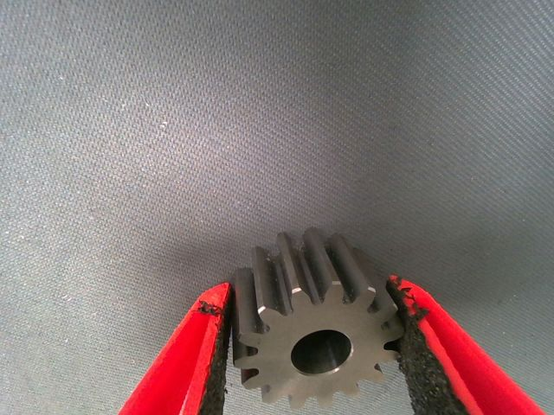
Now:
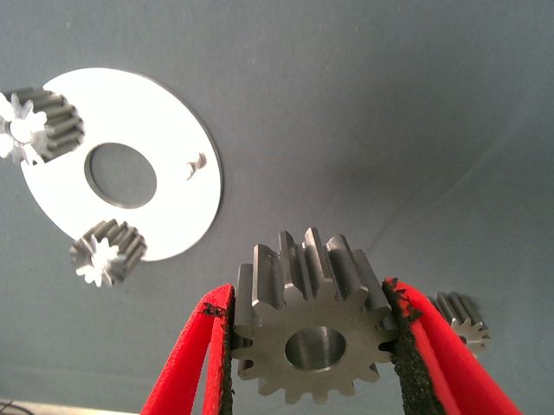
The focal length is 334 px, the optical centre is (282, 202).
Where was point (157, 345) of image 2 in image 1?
out of view
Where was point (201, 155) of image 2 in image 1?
out of view
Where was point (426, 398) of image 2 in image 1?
on the gripper
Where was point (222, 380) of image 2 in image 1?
on the gripper
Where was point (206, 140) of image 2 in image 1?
out of view
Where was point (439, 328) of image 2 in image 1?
on the gripper
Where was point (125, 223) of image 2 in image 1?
out of view
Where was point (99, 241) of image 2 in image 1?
out of view
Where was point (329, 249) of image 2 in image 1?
on the gripper
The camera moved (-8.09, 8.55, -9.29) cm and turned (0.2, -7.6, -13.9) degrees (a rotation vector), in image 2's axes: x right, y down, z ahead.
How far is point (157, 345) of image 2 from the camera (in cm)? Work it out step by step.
In image 1: out of view, so can't triangulate
Depth by eye ≈ 29.9 cm
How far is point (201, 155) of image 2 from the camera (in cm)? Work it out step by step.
In image 1: out of view, so can't triangulate
Depth by eye ≈ 21.5 cm
